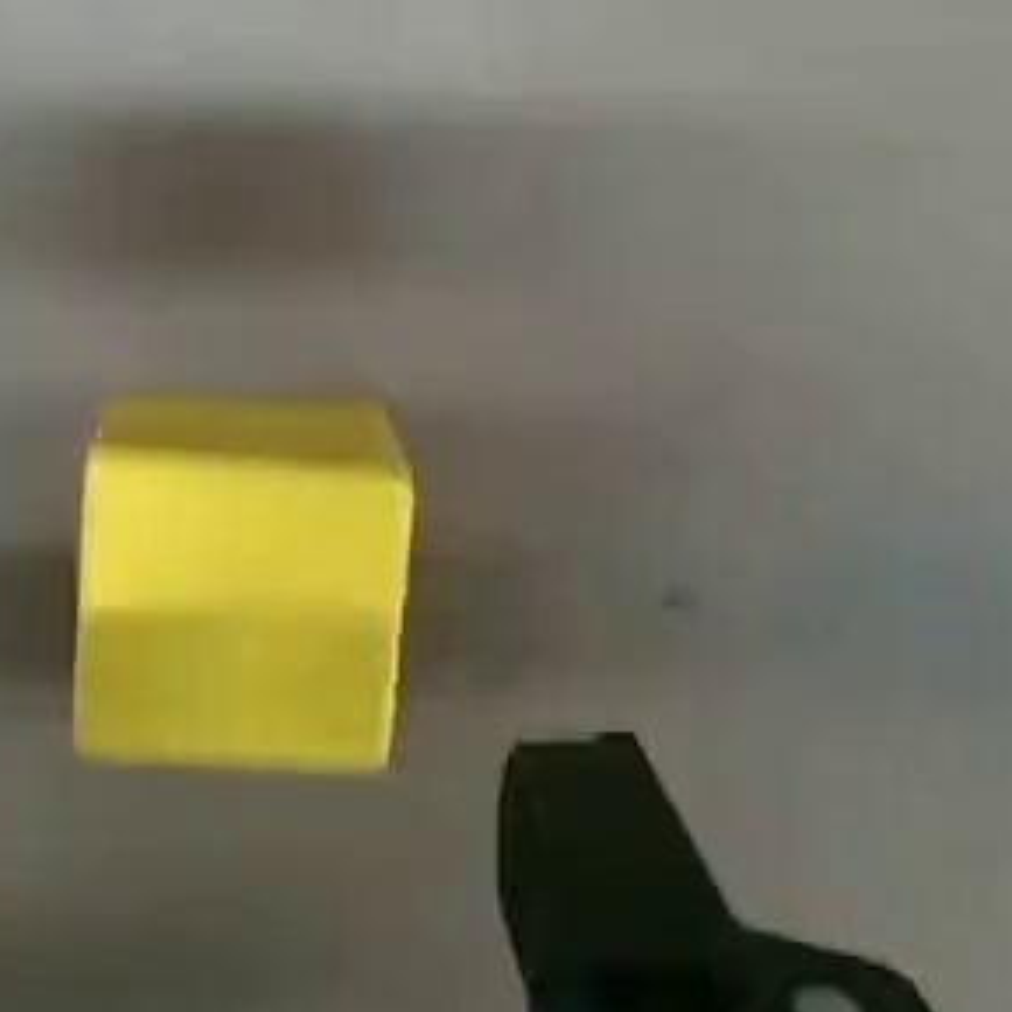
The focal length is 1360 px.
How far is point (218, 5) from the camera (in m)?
0.23
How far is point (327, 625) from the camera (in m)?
0.21
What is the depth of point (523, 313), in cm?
24.9
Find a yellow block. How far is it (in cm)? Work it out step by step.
Pixel: (246, 527)
Edges: (83, 576), (405, 589)
Size in the image = √((405 − 83)² + (589 − 576)²) = 322 px
Real size ≈ 4.9 cm
Distance = focal length × real size / size in the image = 1360 × 4.9 / 322 = 20.7 cm
